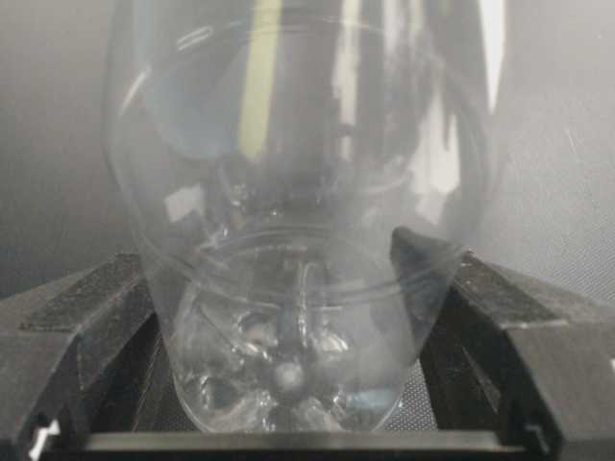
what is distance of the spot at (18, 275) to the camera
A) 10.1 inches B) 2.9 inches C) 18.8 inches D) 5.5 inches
D)

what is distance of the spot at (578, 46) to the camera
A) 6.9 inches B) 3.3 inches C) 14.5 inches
A)

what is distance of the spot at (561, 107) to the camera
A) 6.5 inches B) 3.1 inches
A)

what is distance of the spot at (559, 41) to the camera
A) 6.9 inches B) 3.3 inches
A)

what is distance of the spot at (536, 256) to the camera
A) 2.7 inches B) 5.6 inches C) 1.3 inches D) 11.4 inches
B)

